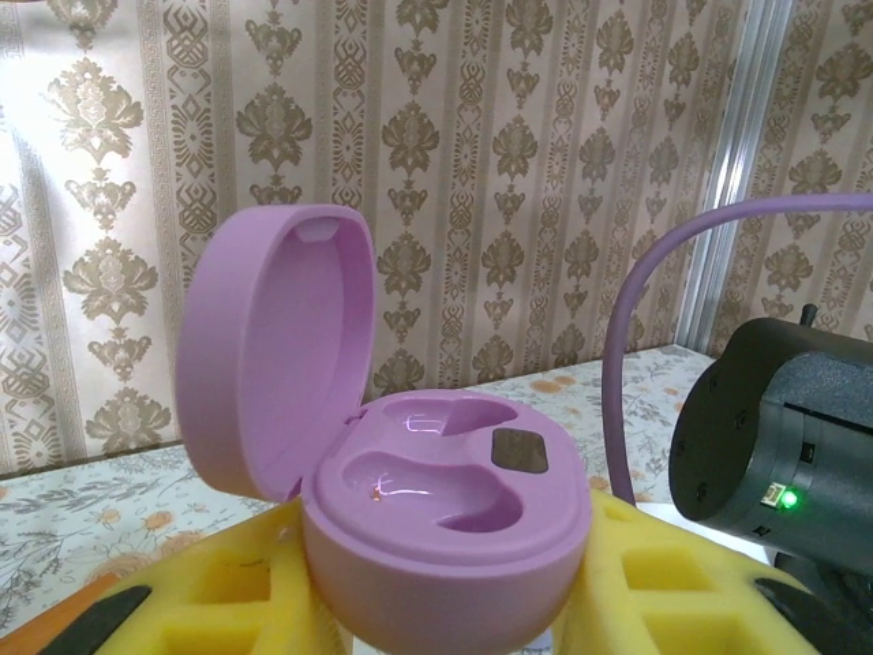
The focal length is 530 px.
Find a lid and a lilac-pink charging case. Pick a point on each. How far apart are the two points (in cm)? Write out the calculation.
Lid: pixel (277, 321), depth ~ 8.1 cm
Lilac-pink charging case: pixel (446, 501), depth ~ 7.3 cm
Offset across the image ~ 3.6 cm
Depth offset = 8.1 - 7.3 = 0.8 cm
Total distance = sqrt(offset across the image**2 + depth offset**2) = sqrt(3.6**2 + 0.8**2) = 3.7 cm
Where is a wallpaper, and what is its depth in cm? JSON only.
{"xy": [516, 143], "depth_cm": 63.0}
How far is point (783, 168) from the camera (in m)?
0.79
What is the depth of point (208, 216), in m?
0.47
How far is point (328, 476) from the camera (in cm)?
6.9
